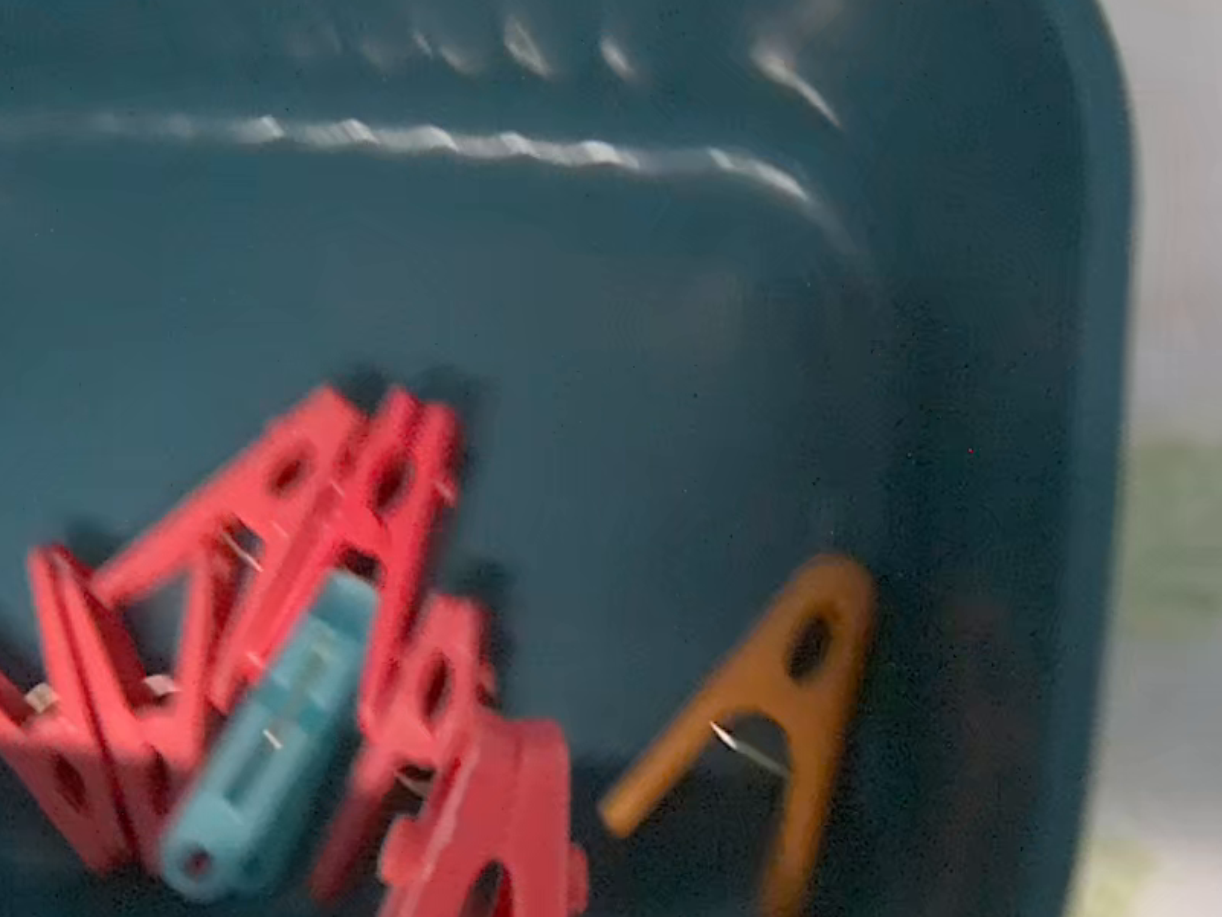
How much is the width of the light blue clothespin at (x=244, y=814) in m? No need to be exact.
0.02m.
